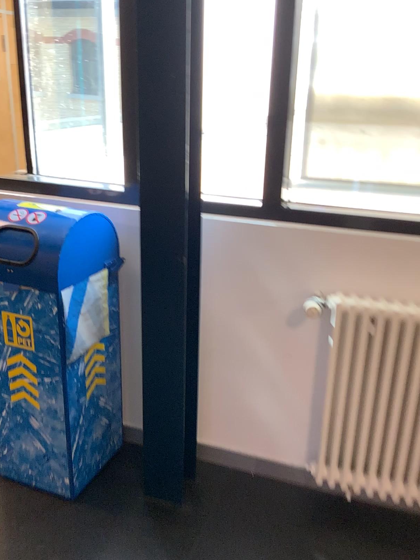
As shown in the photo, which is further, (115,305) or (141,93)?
(115,305)

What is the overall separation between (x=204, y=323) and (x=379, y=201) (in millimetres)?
789

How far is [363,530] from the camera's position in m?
2.03

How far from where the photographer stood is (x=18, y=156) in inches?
92.2

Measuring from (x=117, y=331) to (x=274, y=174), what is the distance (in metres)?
0.86

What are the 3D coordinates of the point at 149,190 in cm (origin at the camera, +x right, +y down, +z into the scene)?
(-19, -28, 173)

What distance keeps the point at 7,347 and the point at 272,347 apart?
0.97m

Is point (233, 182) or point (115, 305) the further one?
point (115, 305)

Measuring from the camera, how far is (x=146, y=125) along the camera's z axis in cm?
167

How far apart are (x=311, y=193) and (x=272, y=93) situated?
15.2 inches

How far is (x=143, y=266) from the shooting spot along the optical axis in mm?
1832

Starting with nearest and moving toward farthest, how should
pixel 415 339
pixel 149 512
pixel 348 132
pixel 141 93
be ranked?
1. pixel 141 93
2. pixel 415 339
3. pixel 348 132
4. pixel 149 512

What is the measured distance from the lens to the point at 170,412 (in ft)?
6.53

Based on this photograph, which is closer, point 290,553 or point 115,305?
point 290,553

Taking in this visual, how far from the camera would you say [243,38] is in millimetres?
1793

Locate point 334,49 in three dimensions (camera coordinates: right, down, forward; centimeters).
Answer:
(43, -79, 189)

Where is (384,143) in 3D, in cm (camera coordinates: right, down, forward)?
(61, -47, 192)

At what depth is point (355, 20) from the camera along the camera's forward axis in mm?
1834

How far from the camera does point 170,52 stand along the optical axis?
159 centimetres

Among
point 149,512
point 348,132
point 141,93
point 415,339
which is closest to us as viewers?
point 141,93

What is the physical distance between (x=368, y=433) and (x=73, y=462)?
1.08m

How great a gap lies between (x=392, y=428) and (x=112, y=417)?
111cm

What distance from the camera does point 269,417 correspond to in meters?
2.19
